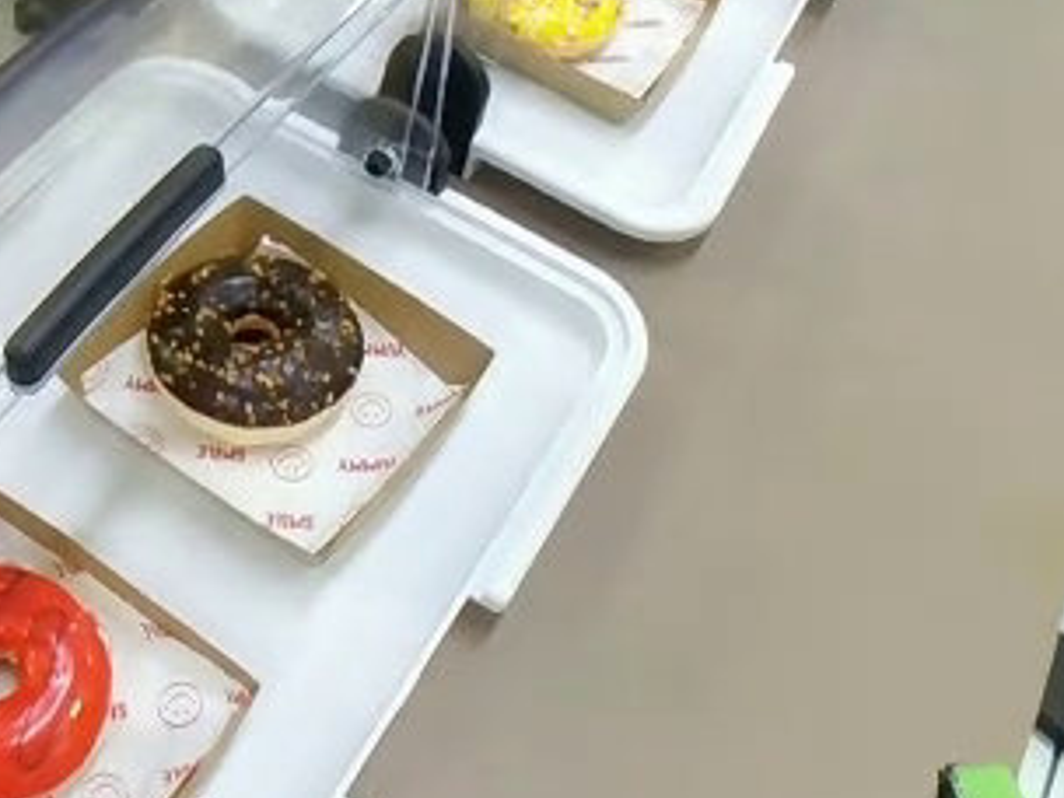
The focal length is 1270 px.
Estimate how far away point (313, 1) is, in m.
0.433
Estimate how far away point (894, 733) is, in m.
0.536
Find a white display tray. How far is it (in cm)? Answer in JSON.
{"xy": [341, 635], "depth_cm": 50.2}
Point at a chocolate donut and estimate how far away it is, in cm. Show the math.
Pixel: (253, 337)
Edges: (150, 364), (361, 329)
Size in pixels = sqrt((361 - 150)**2 + (364 - 329)**2) = 214 px
Physical size ~ 9.2 cm
Depth = focal length * physical size / size in pixels = 1270 * 9.2 / 214 = 54.6 cm
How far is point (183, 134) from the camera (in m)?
0.392
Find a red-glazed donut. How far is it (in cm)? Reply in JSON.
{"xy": [12, 750], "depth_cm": 42.2}
